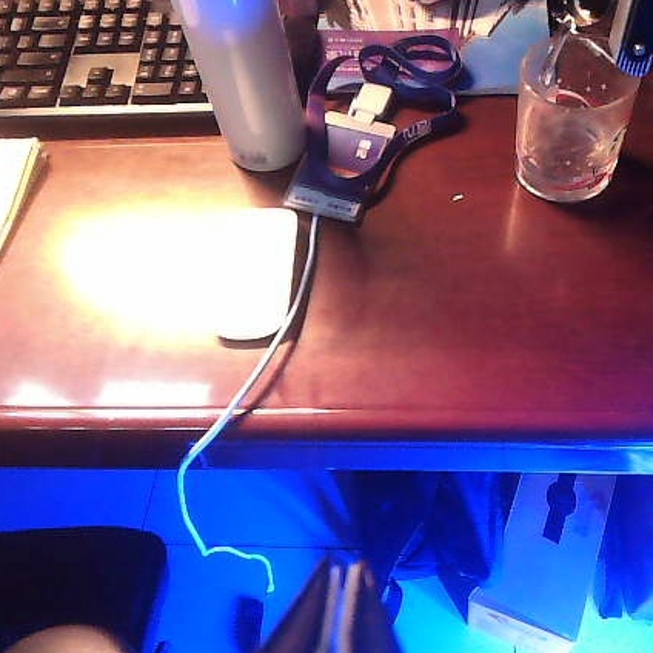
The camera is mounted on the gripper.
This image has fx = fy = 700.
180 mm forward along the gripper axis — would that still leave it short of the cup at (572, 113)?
Yes
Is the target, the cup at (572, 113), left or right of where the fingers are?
In the photo, the cup at (572, 113) is found to the right of the gripper.
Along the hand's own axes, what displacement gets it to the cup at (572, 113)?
In the tool frame, the offset from the fingertips to the cup at (572, 113) is 107 mm to the right, 35 mm down and 378 mm forward.
